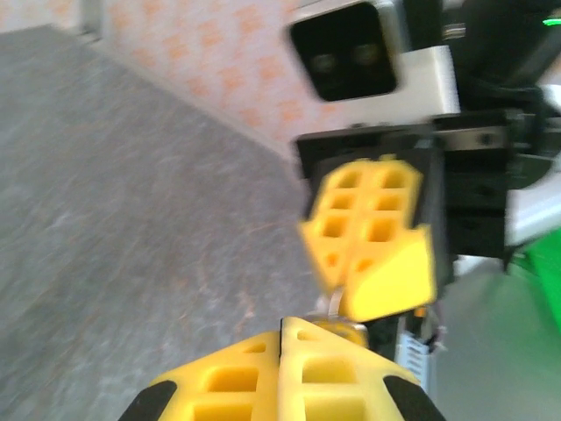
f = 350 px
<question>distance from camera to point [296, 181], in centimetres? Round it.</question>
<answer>Approx. 64cm</answer>
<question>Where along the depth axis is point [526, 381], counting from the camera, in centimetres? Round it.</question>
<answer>Approx. 51cm</answer>
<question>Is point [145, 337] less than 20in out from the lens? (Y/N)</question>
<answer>Y</answer>
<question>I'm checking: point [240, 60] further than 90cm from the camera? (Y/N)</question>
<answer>N</answer>
